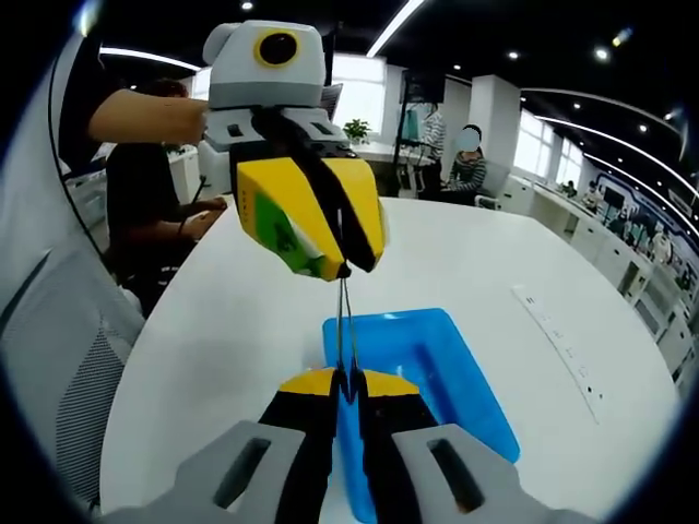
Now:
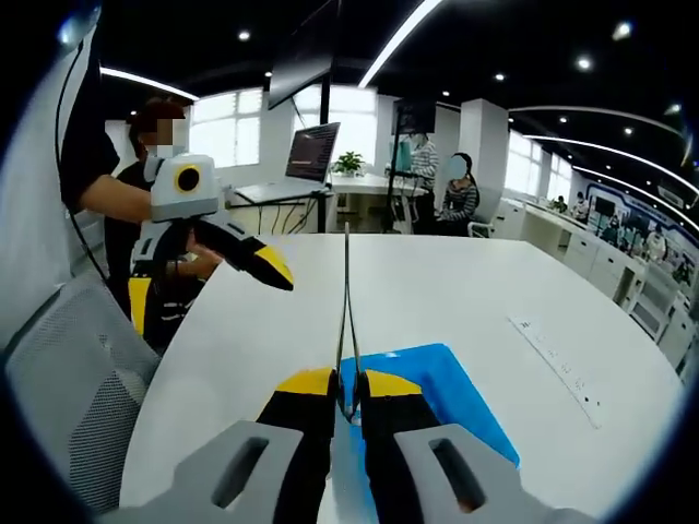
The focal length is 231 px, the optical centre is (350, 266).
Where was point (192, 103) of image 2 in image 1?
[194, 73]
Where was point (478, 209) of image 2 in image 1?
[486, 183]
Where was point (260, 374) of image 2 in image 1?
[245, 336]
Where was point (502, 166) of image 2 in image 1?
[513, 144]
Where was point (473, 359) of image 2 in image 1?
[474, 330]
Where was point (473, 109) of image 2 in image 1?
[484, 85]
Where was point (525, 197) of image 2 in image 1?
[534, 177]
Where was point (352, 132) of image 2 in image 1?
[358, 100]
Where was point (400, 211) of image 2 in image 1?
[405, 179]
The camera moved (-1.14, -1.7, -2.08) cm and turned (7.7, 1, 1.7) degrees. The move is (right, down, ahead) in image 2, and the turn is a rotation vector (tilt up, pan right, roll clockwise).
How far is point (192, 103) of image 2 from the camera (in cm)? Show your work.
Match in image 1: (194, 73)
Lens distortion: too large to triangulate
Depth: about 301.5 cm
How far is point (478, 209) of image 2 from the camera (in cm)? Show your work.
Match in image 1: (486, 183)
Lens distortion: too large to triangulate
Depth: about 194.7 cm
